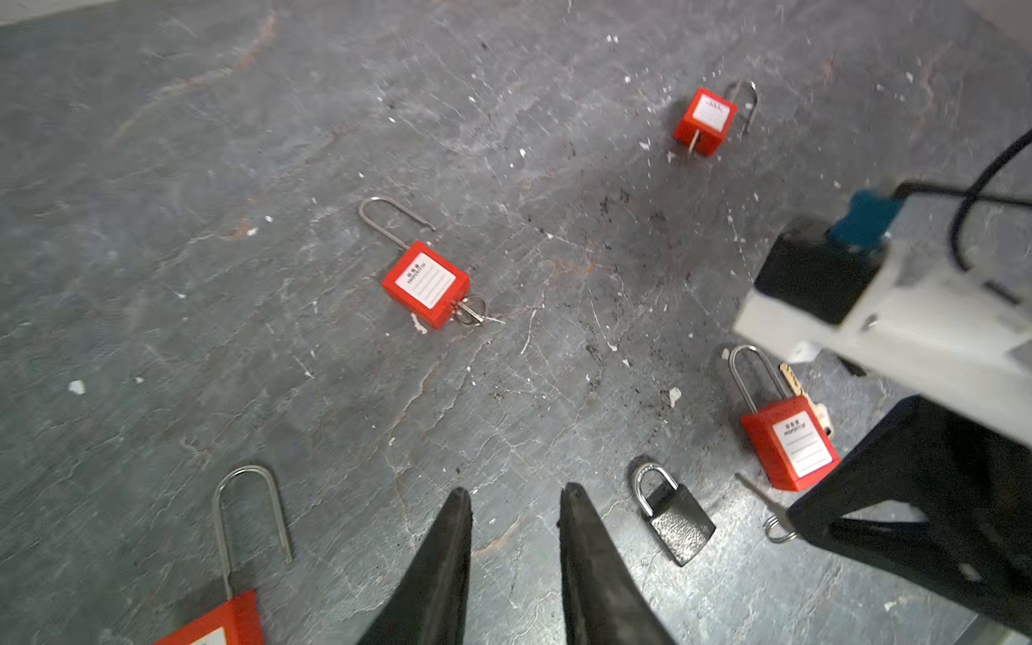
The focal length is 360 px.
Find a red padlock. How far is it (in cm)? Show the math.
Position in the image: (424, 280)
Opposite edges: (384, 287), (435, 252)
Apparent size = sqrt((435 - 384)^2 + (287 - 252)^2) = 62 px
Real size: about 4.0 cm
Distance from the camera = focal length * real size / apparent size = 360 * 4.0 / 62 = 23.2 cm
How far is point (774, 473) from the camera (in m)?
0.231
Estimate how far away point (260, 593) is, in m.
0.195
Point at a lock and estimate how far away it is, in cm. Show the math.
Position in the image: (682, 525)
Opposite edges: (650, 523), (691, 495)
Apparent size = sqrt((691 - 650)^2 + (523 - 495)^2) = 50 px
Real size: about 3.0 cm
Distance from the camera = focal length * real size / apparent size = 360 * 3.0 / 50 = 21.6 cm
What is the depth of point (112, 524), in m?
0.199
